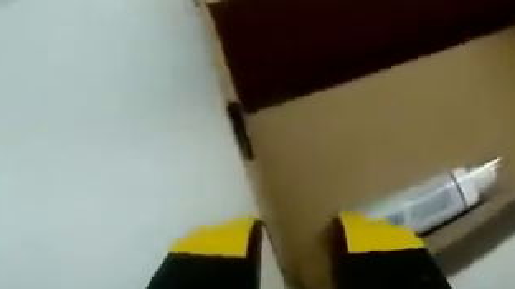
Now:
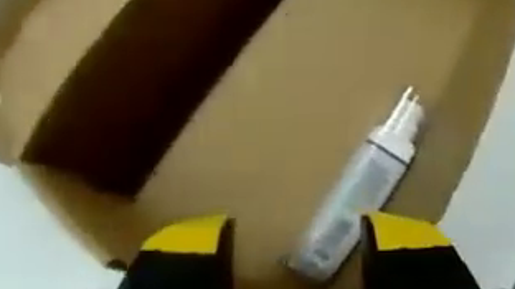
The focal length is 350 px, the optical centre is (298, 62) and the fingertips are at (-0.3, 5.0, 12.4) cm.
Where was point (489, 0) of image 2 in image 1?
out of view
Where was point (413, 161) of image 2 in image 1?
[473, 211]
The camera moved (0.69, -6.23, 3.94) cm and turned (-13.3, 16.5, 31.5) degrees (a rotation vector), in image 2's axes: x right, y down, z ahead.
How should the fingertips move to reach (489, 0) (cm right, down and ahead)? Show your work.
Match in image 1: out of view, so can't triangulate
Depth by eye ≈ 22.9 cm
Right of the camera ≈ 14.2 cm
Down from the camera ≈ -4.6 cm
From the fingertips = (right, down, depth) - fingertips = (14.2, -4.6, 22.9) - (-0.3, 5.0, 12.4) = (14.5, -9.6, 10.5) cm
Would the fingertips close on that exact spot? no
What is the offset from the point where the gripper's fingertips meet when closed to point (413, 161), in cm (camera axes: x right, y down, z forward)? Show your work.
Match in image 1: (473, 211)
Lens distortion: noticeable, but triangulation still works here
Corrected for the turn = (473, 211) rotated by (13.3, -16.5, -31.5) degrees = (383, 45)
Parallax in y = 45 - 161 = -116 px
Pixels from centre = 45 - 62 = -17 px
Depth = (focal length * move down - pixels from centre * move ahead) / parallax = (350 * (-6.23) - (-17) * 3.94) / (-116) = (-2180.5 - (-66.98)) / (-116) = -2113.52 / (-116) = 18.2 cm
Right of the camera ≈ 6.4 cm
Down from the camera ≈ 5.5 cm
From the fingertips = (right, down, depth) - fingertips = (6.4, 5.5, 18.2) - (-0.3, 5.0, 12.4) = (6.7, 0.5, 5.8) cm
Would the fingertips close on that exact spot? no
